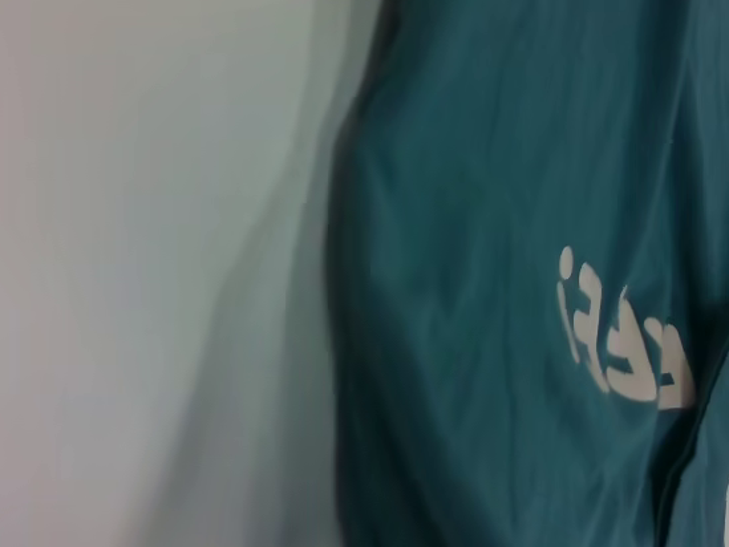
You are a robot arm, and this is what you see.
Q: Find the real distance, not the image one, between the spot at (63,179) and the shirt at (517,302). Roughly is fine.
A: About 7 inches.
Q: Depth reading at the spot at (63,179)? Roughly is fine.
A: It's about 6 inches away.
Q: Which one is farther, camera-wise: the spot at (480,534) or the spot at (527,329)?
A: The spot at (527,329) is further away.
